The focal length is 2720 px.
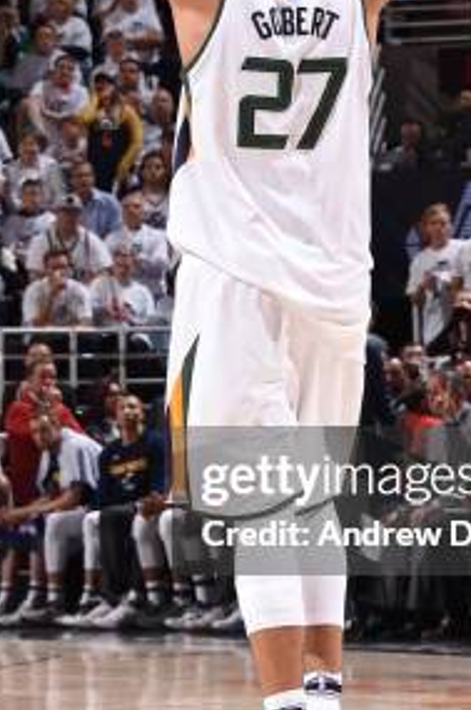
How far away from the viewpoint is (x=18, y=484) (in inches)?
650

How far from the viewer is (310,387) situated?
638 cm

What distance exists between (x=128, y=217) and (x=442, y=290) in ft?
9.17

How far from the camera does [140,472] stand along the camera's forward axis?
15623 mm

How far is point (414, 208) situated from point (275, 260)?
11.6 metres

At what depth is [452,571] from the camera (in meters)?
14.0

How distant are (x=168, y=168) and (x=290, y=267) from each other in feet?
41.8

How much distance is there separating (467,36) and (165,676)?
10.5 m

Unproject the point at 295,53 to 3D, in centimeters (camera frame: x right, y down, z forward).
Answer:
(14, -70, 630)

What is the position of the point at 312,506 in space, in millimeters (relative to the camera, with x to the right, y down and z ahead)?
(179, 352, 6333)

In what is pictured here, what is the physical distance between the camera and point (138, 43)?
20504mm

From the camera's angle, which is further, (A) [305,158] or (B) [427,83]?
(B) [427,83]

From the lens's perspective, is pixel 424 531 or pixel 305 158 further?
pixel 424 531

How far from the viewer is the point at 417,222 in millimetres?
17507

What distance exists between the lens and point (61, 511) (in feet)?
52.5

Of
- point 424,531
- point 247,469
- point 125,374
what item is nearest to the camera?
point 247,469

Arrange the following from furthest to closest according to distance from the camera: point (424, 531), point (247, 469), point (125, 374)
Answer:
point (125, 374) → point (424, 531) → point (247, 469)

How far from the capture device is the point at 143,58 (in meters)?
20.6

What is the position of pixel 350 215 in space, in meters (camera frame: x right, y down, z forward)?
(0.27, -0.33, 6.39)

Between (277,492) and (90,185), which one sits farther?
(90,185)

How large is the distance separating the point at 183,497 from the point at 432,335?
10088 millimetres

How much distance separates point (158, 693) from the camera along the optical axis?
1099cm

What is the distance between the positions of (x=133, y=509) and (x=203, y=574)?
670mm
